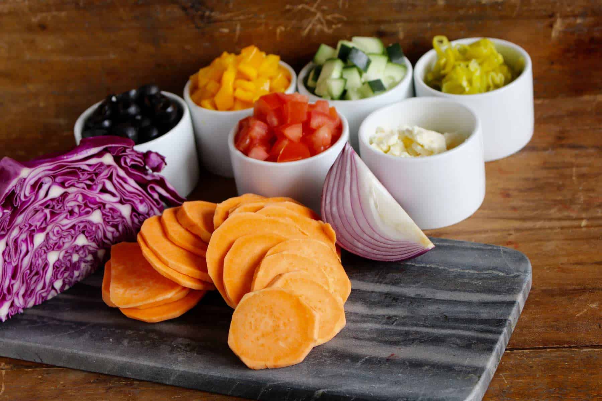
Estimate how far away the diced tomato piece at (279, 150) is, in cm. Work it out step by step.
Edge pixels: (285, 137), (271, 161)
True size ≈ 8.8 cm
Apparent size = √((285 − 271)² + (161 − 137)²) = 28 px
Focal length ≈ 620 px
Distance from the camera = focal length × true size ÷ apparent size = 620 × 8.8 ÷ 28 = 194.9 cm
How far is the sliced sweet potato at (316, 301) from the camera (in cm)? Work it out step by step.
Edge pixels: (284, 273), (335, 336)
True size ≈ 21.0 cm
Apparent size = √((335 − 284)² + (336 − 273)²) = 81 px
Distance from the camera = focal length × true size ÷ apparent size = 620 × 21.0 ÷ 81 = 160.7 cm
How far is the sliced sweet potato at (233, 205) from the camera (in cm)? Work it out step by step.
Edge pixels: (213, 228), (265, 197)
True size ≈ 17.9 cm
Apparent size = √((265 − 213)² + (228 − 197)²) = 61 px
Distance from the camera = focal length × true size ÷ apparent size = 620 × 17.9 ÷ 61 = 181.9 cm
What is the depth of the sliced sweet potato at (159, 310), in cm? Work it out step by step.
Edge pixels: (121, 312), (205, 292)
True size ≈ 24.6 cm
Apparent size = √((205 − 121)² + (312 − 292)²) = 86 px
Distance from the camera = focal length × true size ÷ apparent size = 620 × 24.6 ÷ 86 = 177.3 cm
